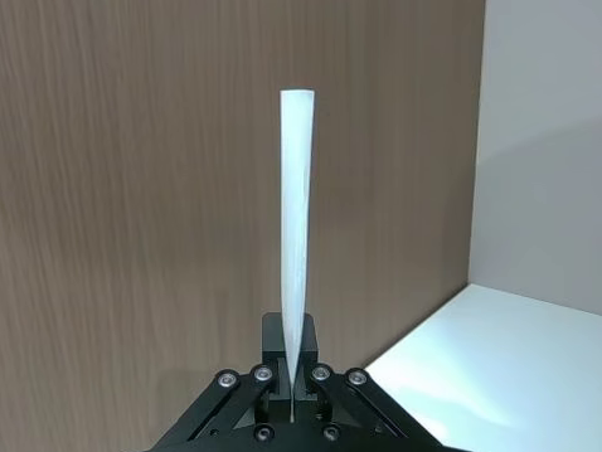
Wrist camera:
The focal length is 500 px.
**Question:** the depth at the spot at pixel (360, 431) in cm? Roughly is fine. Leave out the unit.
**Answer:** 13

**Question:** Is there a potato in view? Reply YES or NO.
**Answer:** NO

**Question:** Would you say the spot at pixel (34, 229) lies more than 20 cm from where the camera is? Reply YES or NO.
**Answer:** YES

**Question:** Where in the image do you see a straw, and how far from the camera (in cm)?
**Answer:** (295, 242), 16 cm

